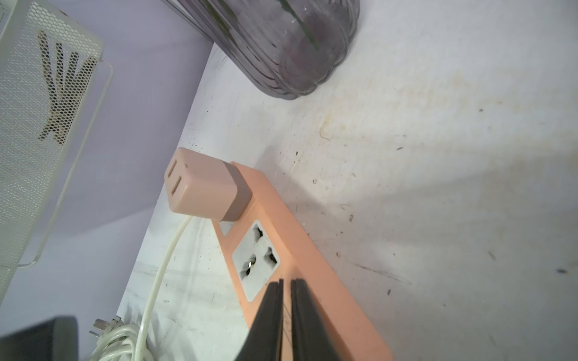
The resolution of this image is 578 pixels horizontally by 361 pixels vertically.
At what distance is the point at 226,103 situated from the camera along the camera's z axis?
0.914 feet

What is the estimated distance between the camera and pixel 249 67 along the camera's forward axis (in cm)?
15.8

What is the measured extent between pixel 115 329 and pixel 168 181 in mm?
301

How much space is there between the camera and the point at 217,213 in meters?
0.132

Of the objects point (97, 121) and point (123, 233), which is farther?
point (123, 233)

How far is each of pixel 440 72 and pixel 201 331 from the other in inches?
10.32

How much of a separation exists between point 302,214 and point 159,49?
432mm

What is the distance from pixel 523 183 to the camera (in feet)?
0.262

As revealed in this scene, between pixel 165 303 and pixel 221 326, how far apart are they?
124mm

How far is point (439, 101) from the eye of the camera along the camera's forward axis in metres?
0.107

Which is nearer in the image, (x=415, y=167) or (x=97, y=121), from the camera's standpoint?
(x=415, y=167)

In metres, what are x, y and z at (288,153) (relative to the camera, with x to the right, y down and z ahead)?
(0.003, -0.019, 0.173)

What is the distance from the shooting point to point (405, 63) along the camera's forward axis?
0.125 meters

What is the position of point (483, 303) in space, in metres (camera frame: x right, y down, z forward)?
(0.078, 0.046, 0.079)

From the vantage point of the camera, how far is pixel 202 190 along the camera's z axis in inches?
4.64

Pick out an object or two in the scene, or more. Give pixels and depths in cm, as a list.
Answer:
- strip [313,266]: 11.2 cm

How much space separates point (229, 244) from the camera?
0.145 metres

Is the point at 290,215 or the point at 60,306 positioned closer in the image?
the point at 290,215
